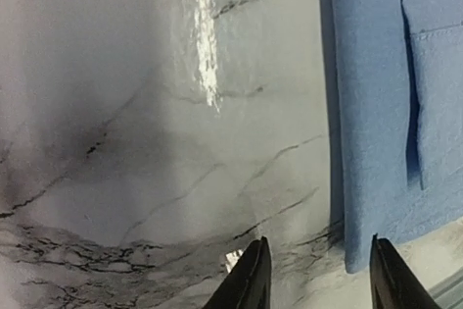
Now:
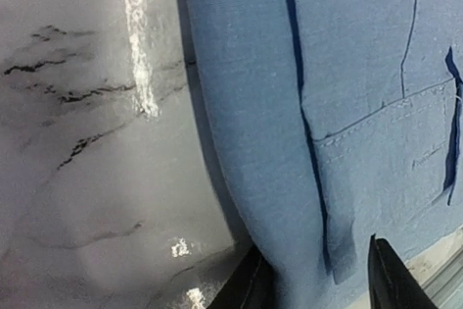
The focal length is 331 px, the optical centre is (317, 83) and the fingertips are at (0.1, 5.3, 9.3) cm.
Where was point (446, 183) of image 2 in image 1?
out of view
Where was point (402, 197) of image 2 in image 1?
out of view
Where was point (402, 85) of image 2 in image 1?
out of view
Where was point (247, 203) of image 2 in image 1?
[355, 65]
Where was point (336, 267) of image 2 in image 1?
[424, 168]
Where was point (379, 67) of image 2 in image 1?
out of view
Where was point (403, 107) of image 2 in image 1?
out of view
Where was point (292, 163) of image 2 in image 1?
[392, 47]
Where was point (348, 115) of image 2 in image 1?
[437, 20]
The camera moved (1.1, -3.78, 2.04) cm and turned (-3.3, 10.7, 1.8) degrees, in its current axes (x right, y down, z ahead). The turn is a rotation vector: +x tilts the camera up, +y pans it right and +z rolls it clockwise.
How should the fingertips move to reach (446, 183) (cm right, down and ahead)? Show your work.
Match in image 1: out of view, so can't triangulate
Depth by eye ≈ 13.5 cm
Right of the camera ≈ 5.8 cm
Down from the camera ≈ 4.5 cm
Offset = (right, down, depth) - fingertips = (5.8, 4.5, 13.5) - (0.1, 5.3, 9.3) = (5.7, -0.8, 4.2) cm
If I closed now, would that point be between the fingertips? no
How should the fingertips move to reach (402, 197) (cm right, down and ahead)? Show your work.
Match in image 1: out of view, so can't triangulate
Depth by eye ≈ 11.5 cm
Right of the camera ≈ 3.2 cm
Down from the camera ≈ 4.2 cm
Offset = (right, down, depth) - fingertips = (3.2, 4.2, 11.5) - (0.1, 5.3, 9.3) = (3.1, -1.1, 2.2) cm
If I closed now, would that point be between the fingertips? no
